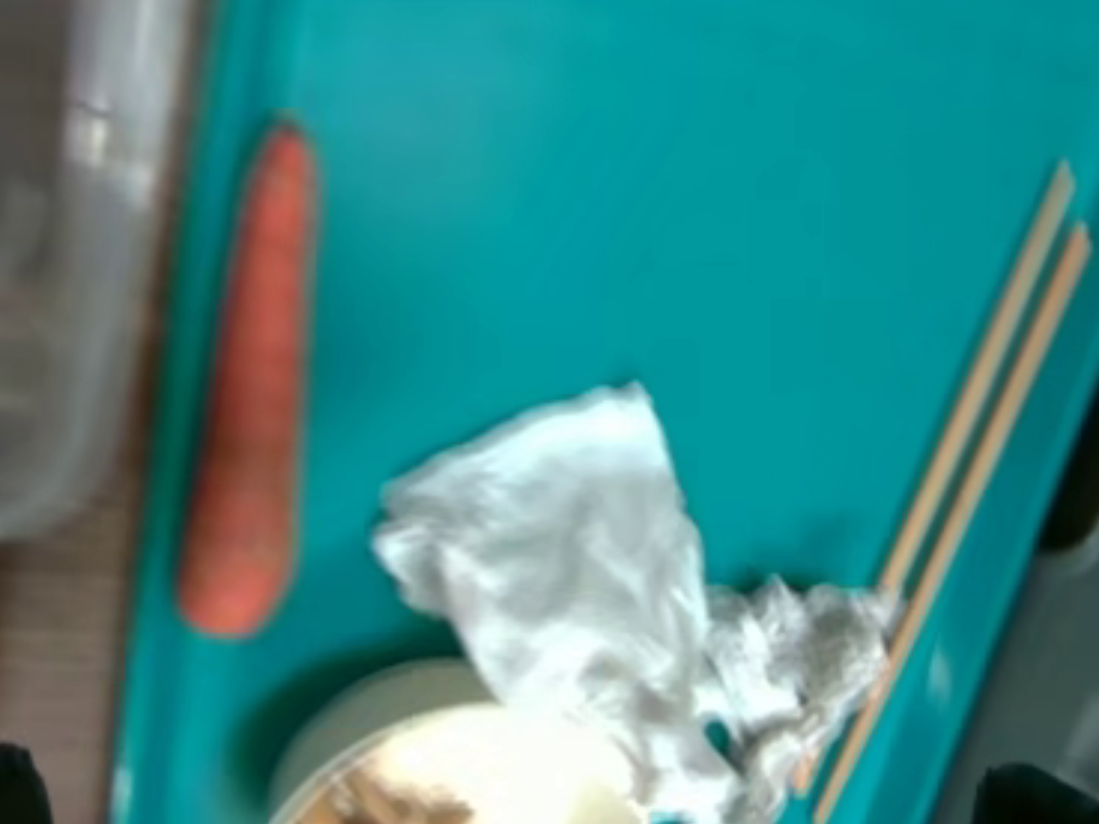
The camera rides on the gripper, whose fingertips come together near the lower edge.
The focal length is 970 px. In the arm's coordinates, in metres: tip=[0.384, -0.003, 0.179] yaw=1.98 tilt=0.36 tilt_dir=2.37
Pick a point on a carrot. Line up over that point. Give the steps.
Carrot: pixel (240, 532)
Spot straight below the gripper: (292, 396)
Gap right in the image: about -0.016 m
Gap up in the image: about -0.031 m
Image right, in the arm's axes = (cos(yaw), sin(yaw)) = (cos(1.98), sin(1.98)) = (-0.398, 0.917)
Image up, in the arm's axes = (-sin(yaw), cos(yaw)) = (-0.917, -0.398)
Move = gap right * image right + gap up * image up = -0.016 * (-0.398, 0.917) + (-0.031) * (-0.917, -0.398) = (0.035, -0.002) m
Goal = tip + move = (0.384, -0.003) + (0.035, -0.002) = (0.419, -0.005) m
Length of the move = sqrt(0.035^2 + (-0.002)^2) = 0.035 m
Lined up before moving (within 0.02 m)? 0.035 >= 0.02, so no
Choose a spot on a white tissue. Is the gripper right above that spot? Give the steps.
White tissue: pixel (539, 541)
Spot straight below the gripper: (292, 396)
Gap right in the image: about 0.059 m
Gap up in the image: about -0.040 m
Image right, in the arm's axes = (cos(yaw), sin(yaw)) = (cos(1.98), sin(1.98)) = (-0.398, 0.917)
Image up, in the arm's axes = (-sin(yaw), cos(yaw)) = (-0.917, -0.398)
Move = gap right * image right + gap up * image up = 0.059 * (-0.398, 0.917) + (-0.040) * (-0.917, -0.398) = (0.013, 0.070) m
Goal = tip + move = (0.384, -0.003) + (0.013, 0.070) = (0.397, 0.067) m
Length of the move = sqrt(0.013^2 + 0.070^2) = 0.071 m
Lined up (within 0.02 m)? 0.071 >= 0.02, so no
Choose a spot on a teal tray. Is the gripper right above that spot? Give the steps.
Teal tray: pixel (691, 129)
Spot straight below the gripper: (292, 396)
Gap right in the image: about 0.116 m
Gap up in the image: about 0.064 m
Image right, in the arm's axes = (cos(yaw), sin(yaw)) = (cos(1.98), sin(1.98)) = (-0.398, 0.917)
Image up, in the arm's axes = (-sin(yaw), cos(yaw)) = (-0.917, -0.398)
Move = gap right * image right + gap up * image up = 0.116 * (-0.398, 0.917) + 0.064 * (-0.917, -0.398) = (-0.105, 0.081) m
Goal = tip + move = (0.384, -0.003) + (-0.105, 0.081) = (0.279, 0.078) m
Length of the move = sqrt((-0.105)^2 + 0.081^2) = 0.133 m
Lined up (within 0.02 m)? 0.133 >= 0.02, so no
